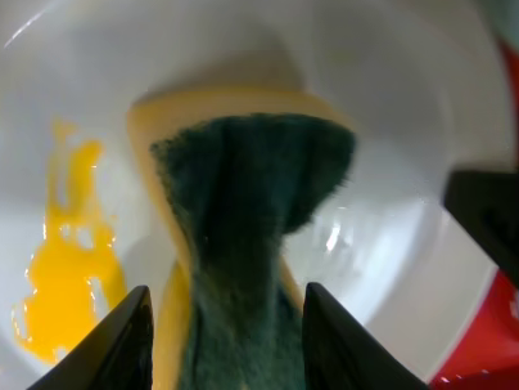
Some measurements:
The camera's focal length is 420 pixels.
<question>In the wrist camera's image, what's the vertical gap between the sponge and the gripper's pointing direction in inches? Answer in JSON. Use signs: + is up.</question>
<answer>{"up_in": 1.3}</answer>
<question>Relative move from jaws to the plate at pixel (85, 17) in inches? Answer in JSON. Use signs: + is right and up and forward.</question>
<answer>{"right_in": -1.4, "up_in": 2.3, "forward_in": 1.6}</answer>
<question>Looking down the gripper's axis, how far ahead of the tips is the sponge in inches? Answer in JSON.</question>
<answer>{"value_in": 0.6}</answer>
